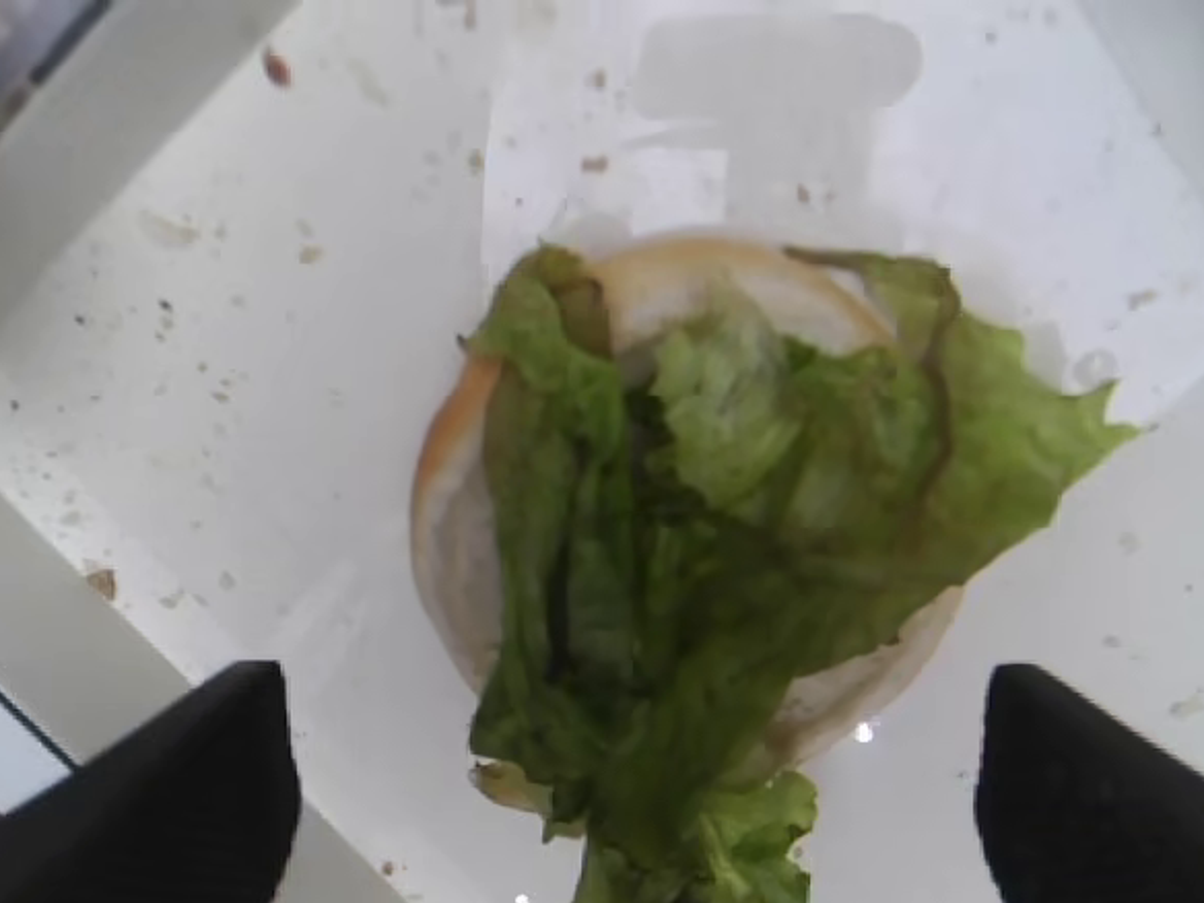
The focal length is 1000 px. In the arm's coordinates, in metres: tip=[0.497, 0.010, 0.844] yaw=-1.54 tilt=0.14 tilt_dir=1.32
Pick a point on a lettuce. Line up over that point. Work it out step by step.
Lettuce: pixel (734, 598)
Spot straight below the gripper: (660, 638)
Error right in the image ≈ 0.010 m
Error up in the image ≈ 0.006 m
Image right, in the arm's axes = (cos(yaw), sin(yaw)) = (cos(-1.54), sin(-1.54)) = (0.031, -1.000)
Image up, in the arm's axes = (-sin(yaw), cos(yaw)) = (1.000, 0.031)
Move = error right × image right + error up × image up = 0.010 × (0.031, -1.000) + 0.006 × (1.000, 0.031) = (0.006, -0.010) m
New position = tip + move = (0.497, 0.010) + (0.006, -0.010) = (0.503, 0.000) m
Distance to move = √(0.006² + (-0.010)²) = 0.012 m
Lined up before the move (within 0.02 m)? 0.012 < 0.02, so yes
